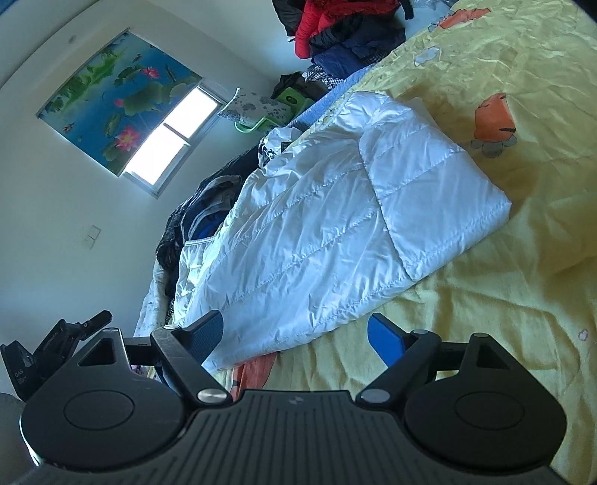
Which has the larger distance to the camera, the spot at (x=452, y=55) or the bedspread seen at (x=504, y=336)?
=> the spot at (x=452, y=55)
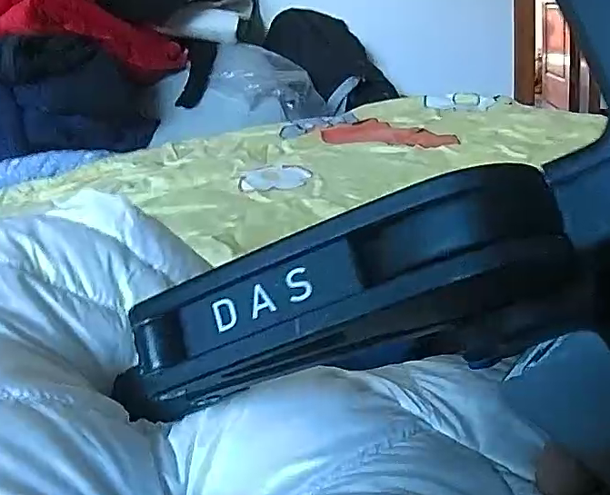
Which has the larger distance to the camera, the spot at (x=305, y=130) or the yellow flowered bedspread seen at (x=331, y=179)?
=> the spot at (x=305, y=130)
